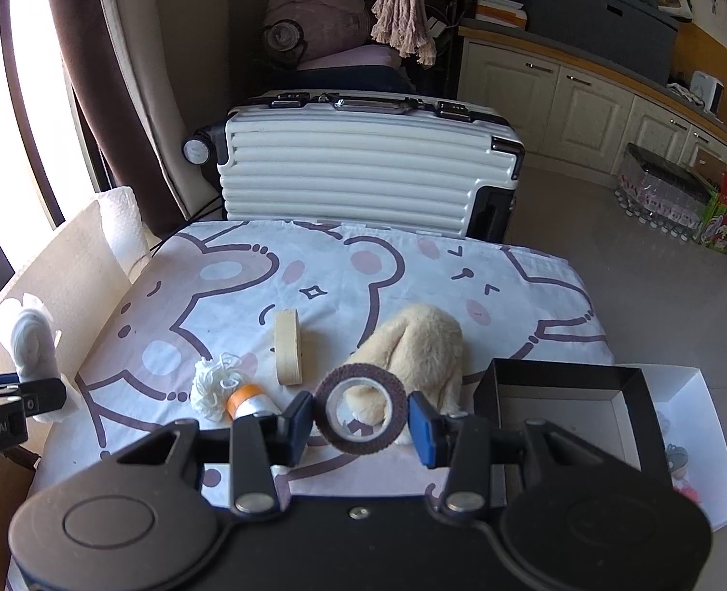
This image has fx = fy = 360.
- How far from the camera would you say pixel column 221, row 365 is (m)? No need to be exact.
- Roughly 0.35 m.
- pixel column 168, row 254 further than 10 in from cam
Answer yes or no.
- Yes
